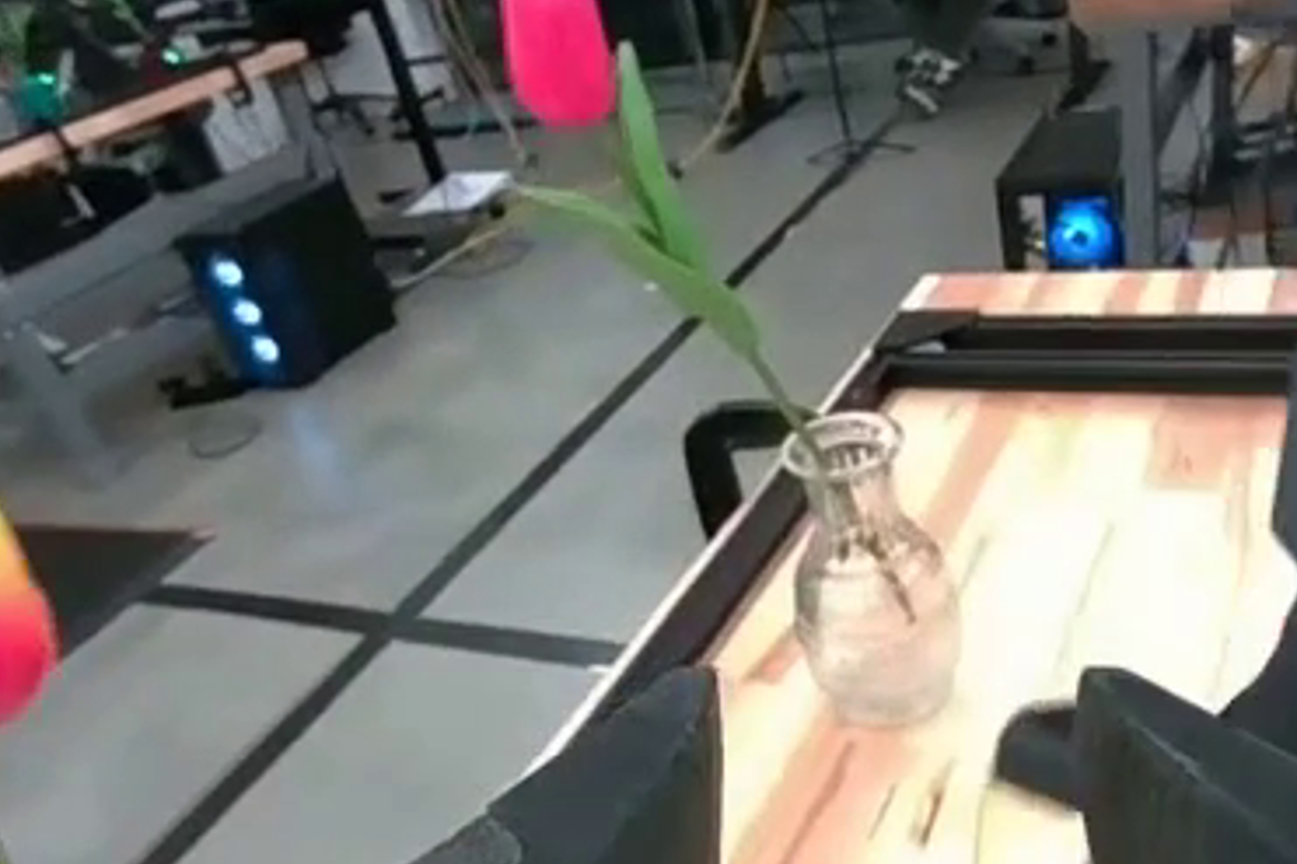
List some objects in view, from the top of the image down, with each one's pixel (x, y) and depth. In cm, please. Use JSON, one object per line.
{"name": "black computer tower", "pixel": [1057, 194], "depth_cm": 218.9}
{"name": "black computer tower", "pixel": [291, 281], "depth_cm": 327.3}
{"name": "clear glass vase", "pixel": [875, 599], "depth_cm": 48.0}

